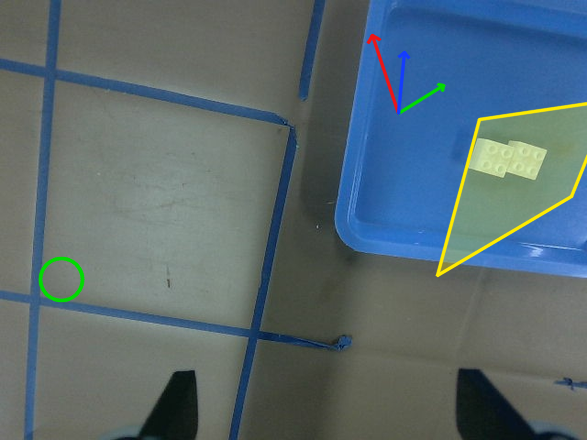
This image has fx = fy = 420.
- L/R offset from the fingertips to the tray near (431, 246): Right: 12.9 cm
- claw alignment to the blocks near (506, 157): Right: 20.0 cm / up: 9.4 cm
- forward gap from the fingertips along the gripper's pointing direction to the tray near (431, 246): 28.3 cm
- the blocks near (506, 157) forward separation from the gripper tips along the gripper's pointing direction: 27.8 cm
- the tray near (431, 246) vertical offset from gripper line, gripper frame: Up: 0.2 cm
